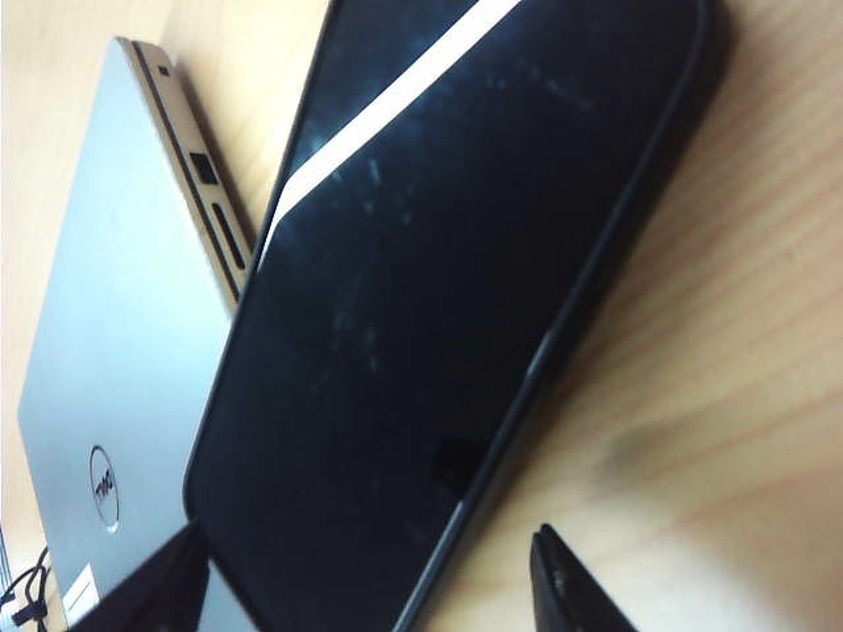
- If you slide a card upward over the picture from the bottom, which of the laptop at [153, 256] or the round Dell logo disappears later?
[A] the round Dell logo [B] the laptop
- B
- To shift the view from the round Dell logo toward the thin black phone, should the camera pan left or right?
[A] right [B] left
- A
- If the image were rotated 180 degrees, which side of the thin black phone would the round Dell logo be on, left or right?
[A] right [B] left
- A
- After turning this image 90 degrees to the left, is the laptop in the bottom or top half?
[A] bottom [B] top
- A
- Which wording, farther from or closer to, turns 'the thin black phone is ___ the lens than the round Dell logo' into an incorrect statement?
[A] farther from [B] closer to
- A
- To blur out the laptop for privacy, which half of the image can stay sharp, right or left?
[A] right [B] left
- A
